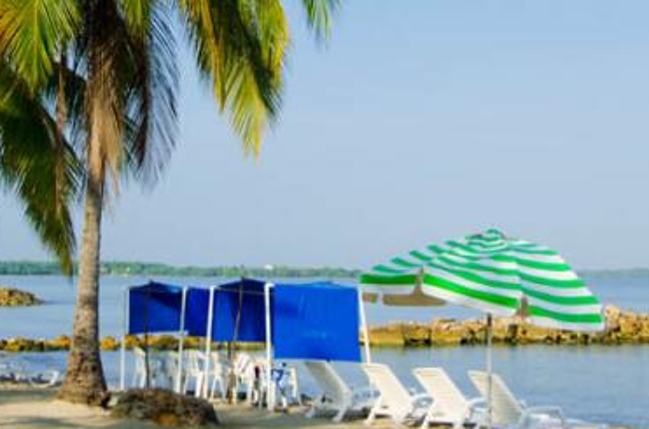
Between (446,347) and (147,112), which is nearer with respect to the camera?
(147,112)

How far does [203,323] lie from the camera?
20.6 m

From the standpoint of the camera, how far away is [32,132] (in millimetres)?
19425

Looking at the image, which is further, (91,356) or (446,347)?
(446,347)

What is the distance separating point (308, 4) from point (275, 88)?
47.1 inches

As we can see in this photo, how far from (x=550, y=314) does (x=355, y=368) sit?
84.0 ft

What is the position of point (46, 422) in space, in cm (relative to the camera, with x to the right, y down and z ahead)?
(-313, 234, 1434)

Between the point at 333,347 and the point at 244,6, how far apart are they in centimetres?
557

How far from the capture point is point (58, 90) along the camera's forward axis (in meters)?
17.0

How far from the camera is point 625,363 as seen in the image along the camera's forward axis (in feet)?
151

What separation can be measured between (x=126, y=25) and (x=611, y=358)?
36.5 metres

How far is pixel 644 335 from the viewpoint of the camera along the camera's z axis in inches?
2378

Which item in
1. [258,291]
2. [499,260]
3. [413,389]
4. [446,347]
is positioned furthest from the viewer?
[446,347]

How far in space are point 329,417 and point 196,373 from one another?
2791mm

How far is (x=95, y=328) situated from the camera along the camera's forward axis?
16.1 metres

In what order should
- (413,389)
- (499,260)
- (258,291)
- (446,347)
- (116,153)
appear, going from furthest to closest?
(446,347), (413,389), (258,291), (116,153), (499,260)

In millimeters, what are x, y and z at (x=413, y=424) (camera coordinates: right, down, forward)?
(1194, 2828, 17591)

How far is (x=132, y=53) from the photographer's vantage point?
15620 millimetres

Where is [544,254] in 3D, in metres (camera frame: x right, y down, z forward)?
(1.87, 0.33, 11.02)

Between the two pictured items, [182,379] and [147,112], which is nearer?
[147,112]

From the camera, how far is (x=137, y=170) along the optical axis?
53.7ft

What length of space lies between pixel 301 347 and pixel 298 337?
18 centimetres

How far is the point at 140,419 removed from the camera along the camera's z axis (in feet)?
49.9
